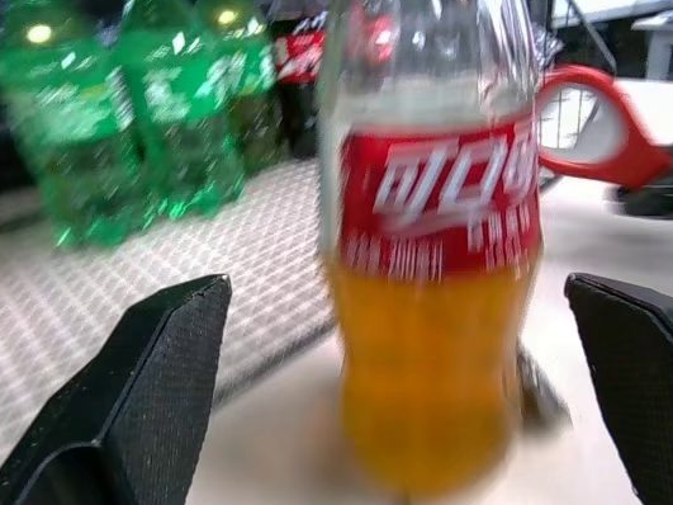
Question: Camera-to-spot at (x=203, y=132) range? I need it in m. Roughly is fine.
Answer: The distance from the camera to the spot at (x=203, y=132) is 0.33 metres.

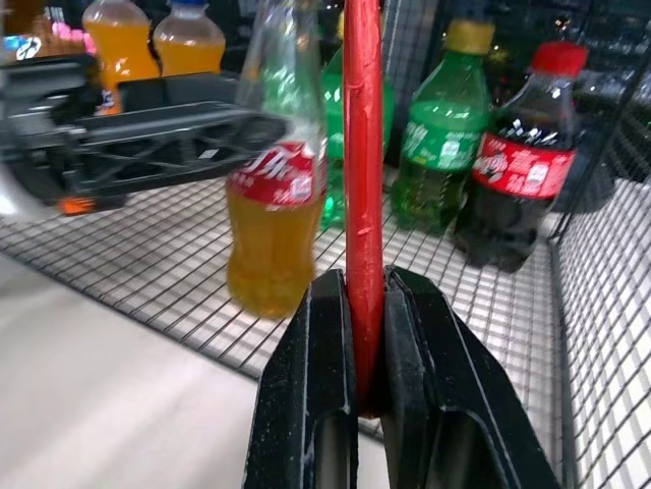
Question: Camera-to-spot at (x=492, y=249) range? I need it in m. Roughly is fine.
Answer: The distance from the camera to the spot at (x=492, y=249) is 0.31 metres.

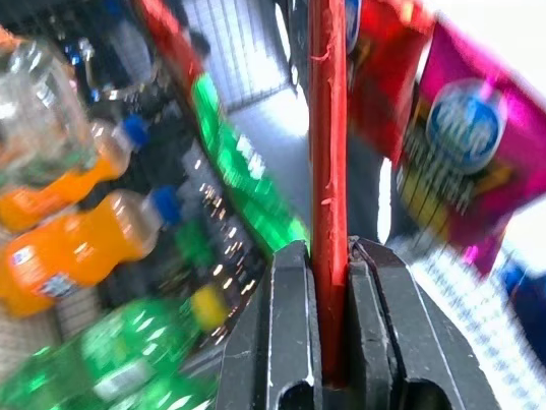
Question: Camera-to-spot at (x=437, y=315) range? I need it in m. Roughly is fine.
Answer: The distance from the camera to the spot at (x=437, y=315) is 0.07 metres.

